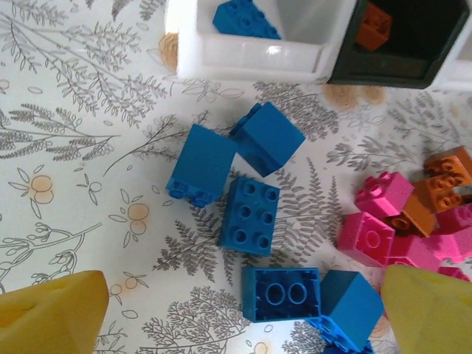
Operator: Hooking the pink lego at 384,195 and towing it rightward across the picture would take it which way, away from the centre or toward the centre?
Robot: away from the centre
Operator: Is the list [the blue block at 200,172, the pink lego at 384,195] already sorted by image x from largest to smallest, with x growing rightward?
Robot: no
